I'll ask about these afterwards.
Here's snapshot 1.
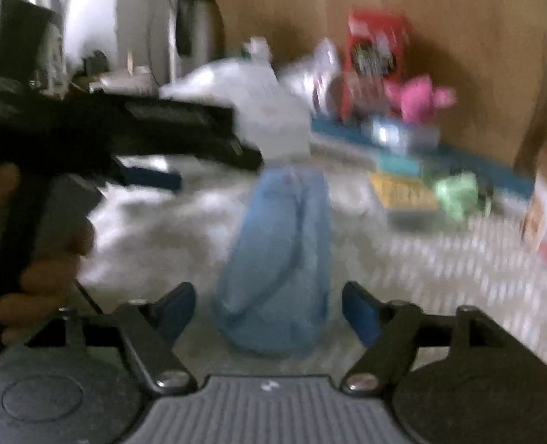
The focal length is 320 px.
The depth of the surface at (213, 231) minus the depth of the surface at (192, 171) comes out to -7.2 centimeters.
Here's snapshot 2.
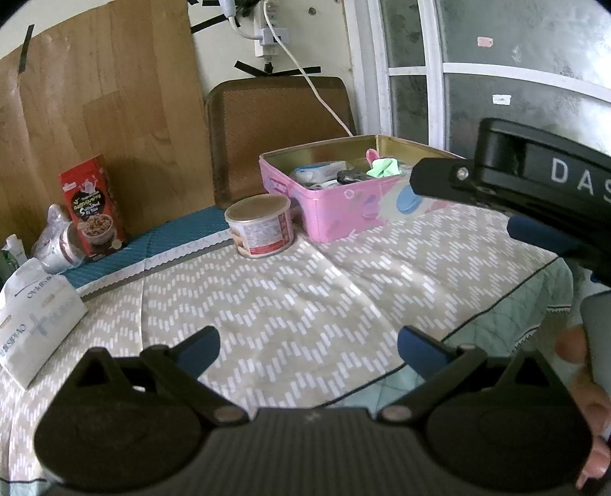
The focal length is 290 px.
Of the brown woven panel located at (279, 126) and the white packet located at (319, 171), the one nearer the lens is the white packet.
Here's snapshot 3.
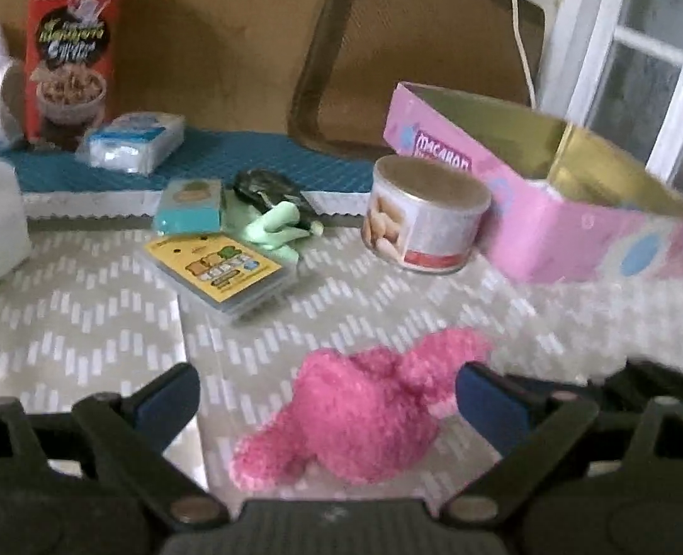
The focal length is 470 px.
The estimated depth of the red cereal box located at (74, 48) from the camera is 33.1 centimeters.
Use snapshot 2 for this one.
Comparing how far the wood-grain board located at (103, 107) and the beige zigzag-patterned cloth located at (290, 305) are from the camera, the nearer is the beige zigzag-patterned cloth.
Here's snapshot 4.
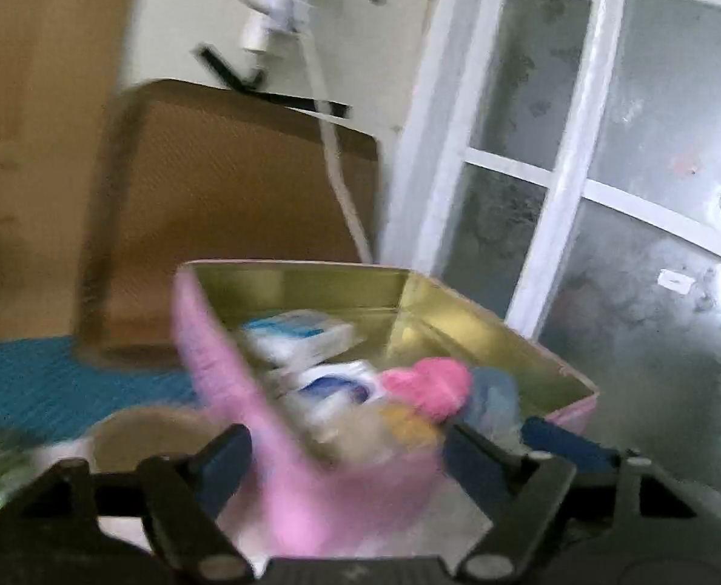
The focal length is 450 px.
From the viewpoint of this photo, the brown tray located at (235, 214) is 48.6 centimeters away.
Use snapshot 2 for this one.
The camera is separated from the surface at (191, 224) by 50.1 centimeters.
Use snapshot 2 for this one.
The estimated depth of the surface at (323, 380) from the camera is 20.7 centimeters.
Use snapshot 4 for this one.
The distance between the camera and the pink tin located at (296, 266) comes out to 49.4 centimeters.
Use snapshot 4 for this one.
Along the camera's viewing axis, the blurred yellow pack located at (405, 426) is 30.0 centimeters out.
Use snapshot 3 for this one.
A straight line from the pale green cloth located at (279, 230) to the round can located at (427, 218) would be 9.6 centimeters long.
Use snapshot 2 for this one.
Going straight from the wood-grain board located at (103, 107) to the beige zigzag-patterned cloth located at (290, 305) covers 55.8 centimeters.
